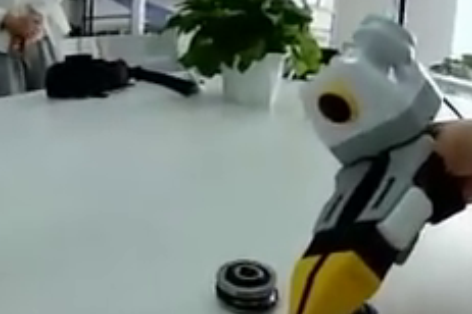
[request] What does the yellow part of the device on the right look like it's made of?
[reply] Probably plastic
[request] More than 97 mm wide: is that true of the wheel at pixel (246, 282)? True or false?
[reply] False.
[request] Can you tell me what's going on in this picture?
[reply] A white table holds a small round metallic part, a dark object and a leafy potted plant, while a white, black and yellow device is held at the right and a person stands in the background.
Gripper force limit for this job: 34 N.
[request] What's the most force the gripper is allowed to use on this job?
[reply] 34 N
